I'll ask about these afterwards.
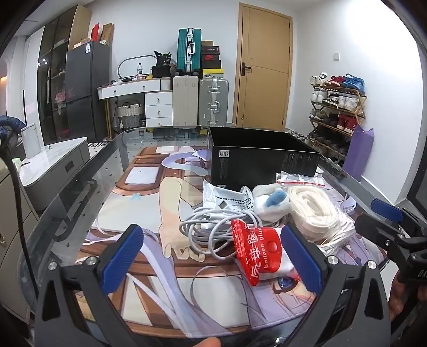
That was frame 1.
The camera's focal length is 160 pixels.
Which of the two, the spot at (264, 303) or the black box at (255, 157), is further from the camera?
the black box at (255, 157)
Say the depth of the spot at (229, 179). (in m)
0.228 m
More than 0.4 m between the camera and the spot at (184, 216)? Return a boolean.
false
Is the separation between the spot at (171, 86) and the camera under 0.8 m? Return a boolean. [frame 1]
false
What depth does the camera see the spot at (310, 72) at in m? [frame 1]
1.670 m
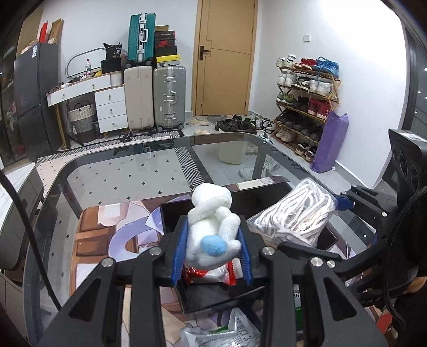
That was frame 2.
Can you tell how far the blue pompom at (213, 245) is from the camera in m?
0.086 m
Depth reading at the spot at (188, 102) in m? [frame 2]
2.128 m
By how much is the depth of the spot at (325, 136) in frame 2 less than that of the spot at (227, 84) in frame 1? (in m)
0.552 m
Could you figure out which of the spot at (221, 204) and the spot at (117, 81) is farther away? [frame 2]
the spot at (117, 81)
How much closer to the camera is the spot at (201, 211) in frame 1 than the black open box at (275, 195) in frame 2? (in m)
0.075 m
